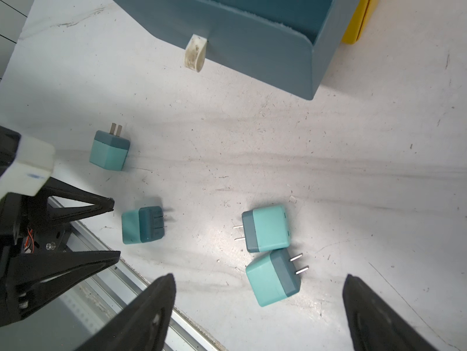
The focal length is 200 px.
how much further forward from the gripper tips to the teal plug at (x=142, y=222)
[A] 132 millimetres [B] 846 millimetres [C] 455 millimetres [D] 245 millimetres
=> A
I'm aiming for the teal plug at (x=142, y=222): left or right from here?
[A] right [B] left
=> B
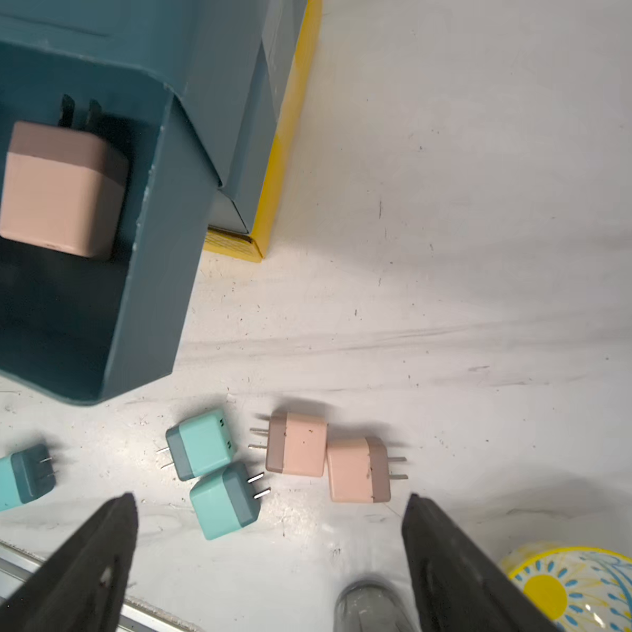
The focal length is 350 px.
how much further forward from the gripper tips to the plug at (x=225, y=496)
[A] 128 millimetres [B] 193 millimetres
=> A
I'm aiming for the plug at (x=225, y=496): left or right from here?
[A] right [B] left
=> B
